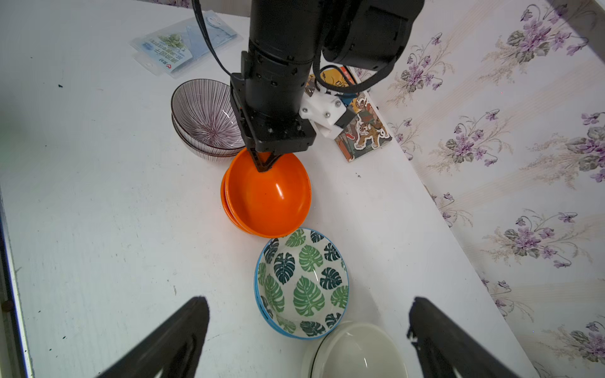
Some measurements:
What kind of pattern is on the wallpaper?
The wallpaper has sprigs of purple flowers on a pale background.
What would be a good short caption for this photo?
Robot arm above colourful bowls
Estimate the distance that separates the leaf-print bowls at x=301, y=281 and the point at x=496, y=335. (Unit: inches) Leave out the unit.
19.5
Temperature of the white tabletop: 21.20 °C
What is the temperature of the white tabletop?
21.20 °C
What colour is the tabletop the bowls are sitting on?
White
